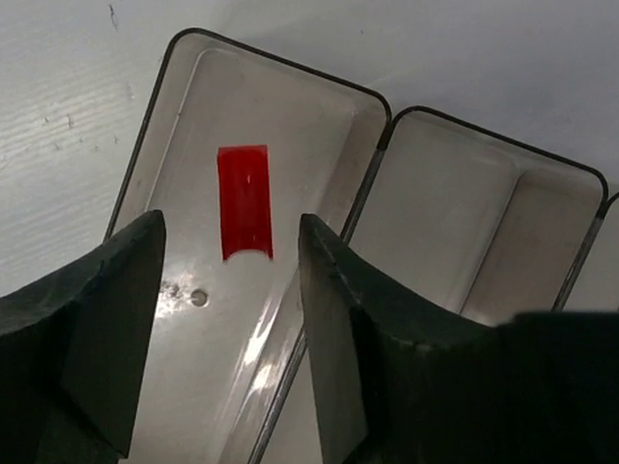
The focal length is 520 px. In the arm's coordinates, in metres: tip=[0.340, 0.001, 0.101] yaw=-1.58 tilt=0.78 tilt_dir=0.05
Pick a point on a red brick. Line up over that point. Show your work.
Red brick: at (244, 199)
Where the gripper would land: (234, 215)
Offset right in the image ≈ 0.003 m
Offset up in the image ≈ 0.005 m
Image right, in the arm's axes = (cos(yaw), sin(yaw)) = (cos(-1.58), sin(-1.58)) = (-0.009, -1.000)
Image up, in the arm's axes = (-sin(yaw), cos(yaw)) = (1.000, -0.009)
Move = offset right × image right + offset up × image up = 0.003 × (-0.009, -1.000) + 0.005 × (1.000, -0.009) = (0.005, -0.003) m
New position = tip + move = (0.340, 0.001) + (0.005, -0.003) = (0.345, -0.002) m
Distance to move = √(0.005² + (-0.003)²) = 0.006 m
Already lined up (within 0.02 m)? 0.006 < 0.02, so yes
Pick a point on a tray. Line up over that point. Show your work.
Tray: at (273, 61)
Where the gripper would land: (234, 215)
Offset right in the image ≈ 0.010 m
Offset up in the image ≈ 0.055 m
Image right, in the arm's axes = (cos(yaw), sin(yaw)) = (cos(-1.58), sin(-1.58)) = (-0.009, -1.000)
Image up, in the arm's axes = (-sin(yaw), cos(yaw)) = (1.000, -0.009)
Move = offset right × image right + offset up × image up = 0.010 × (-0.009, -1.000) + 0.055 × (1.000, -0.009) = (0.055, -0.010) m
New position = tip + move = (0.340, 0.001) + (0.055, -0.010) = (0.395, -0.009) m
Distance to move = √(0.055² + (-0.010)²) = 0.056 m
Already lined up (within 0.02 m)? 0.056 ≥ 0.02, so no
